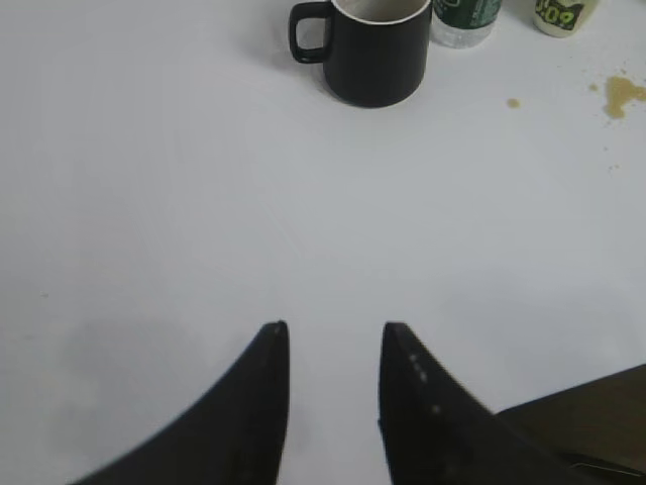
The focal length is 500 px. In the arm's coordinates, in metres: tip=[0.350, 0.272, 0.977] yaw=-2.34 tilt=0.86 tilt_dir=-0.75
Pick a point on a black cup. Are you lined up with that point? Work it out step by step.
Black cup: at (368, 45)
Spot straight below the gripper: (332, 444)
Gap right in the picture: about 0.026 m
Gap up in the picture: about 0.273 m
Picture right, in the arm's axes = (cos(yaw), sin(yaw)) = (cos(-2.34), sin(-2.34)) = (-0.696, -0.718)
Picture up, in the arm's axes = (-sin(yaw), cos(yaw)) = (0.718, -0.696)
Move = gap right * picture right + gap up * picture up = 0.026 * (-0.696, -0.718) + 0.273 * (0.718, -0.696) = (0.178, -0.209) m
Target = tip + move = (0.350, 0.272) + (0.178, -0.209) = (0.528, 0.063) m
Length of the move = sqrt(0.178^2 + (-0.209)^2) = 0.275 m
Lined up (within 0.02 m)? 0.275 >= 0.02, so no
